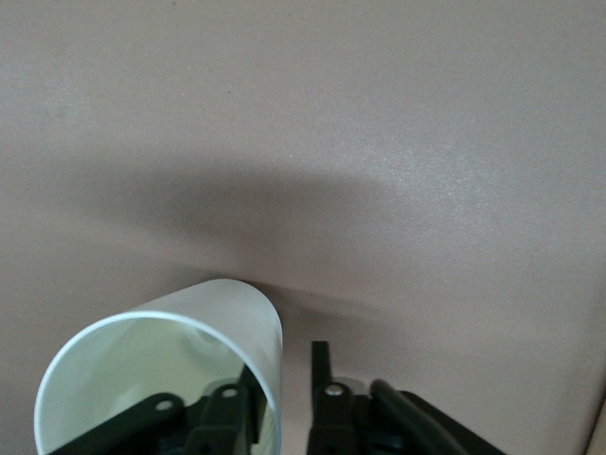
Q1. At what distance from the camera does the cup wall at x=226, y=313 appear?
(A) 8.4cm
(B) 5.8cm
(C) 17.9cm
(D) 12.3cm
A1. D

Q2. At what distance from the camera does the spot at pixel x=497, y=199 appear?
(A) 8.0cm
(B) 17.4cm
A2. B

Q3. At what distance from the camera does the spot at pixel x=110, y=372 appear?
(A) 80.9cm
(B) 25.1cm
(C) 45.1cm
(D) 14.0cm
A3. D

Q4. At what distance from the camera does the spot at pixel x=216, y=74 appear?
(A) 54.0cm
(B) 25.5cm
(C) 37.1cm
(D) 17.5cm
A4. D

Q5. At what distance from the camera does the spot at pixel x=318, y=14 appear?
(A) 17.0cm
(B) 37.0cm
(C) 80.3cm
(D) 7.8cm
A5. A

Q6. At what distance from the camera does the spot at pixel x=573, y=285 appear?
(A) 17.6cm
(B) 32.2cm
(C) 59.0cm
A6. A

